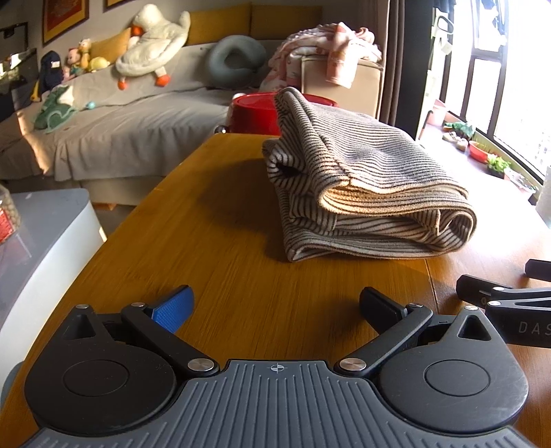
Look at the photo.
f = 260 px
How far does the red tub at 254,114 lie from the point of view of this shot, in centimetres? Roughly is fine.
around 42 cm
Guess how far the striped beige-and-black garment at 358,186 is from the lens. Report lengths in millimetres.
around 142 mm
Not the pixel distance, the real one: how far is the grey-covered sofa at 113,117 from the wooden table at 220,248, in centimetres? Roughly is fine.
around 109 cm
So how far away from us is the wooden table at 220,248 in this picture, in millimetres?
around 189 mm
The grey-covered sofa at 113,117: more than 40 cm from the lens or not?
yes
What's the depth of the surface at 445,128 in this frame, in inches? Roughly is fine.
around 99 in
